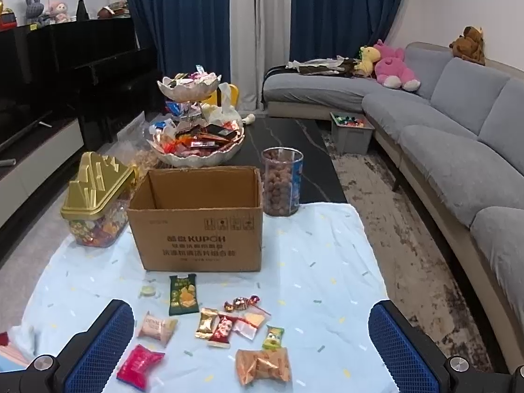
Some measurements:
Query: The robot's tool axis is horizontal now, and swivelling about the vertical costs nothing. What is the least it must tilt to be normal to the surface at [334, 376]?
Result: 90 degrees
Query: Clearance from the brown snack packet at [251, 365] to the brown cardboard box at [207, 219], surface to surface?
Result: 17 cm
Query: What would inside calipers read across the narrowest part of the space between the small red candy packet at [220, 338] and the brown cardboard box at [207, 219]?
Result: 10 cm
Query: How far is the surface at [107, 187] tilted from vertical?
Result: 36 degrees
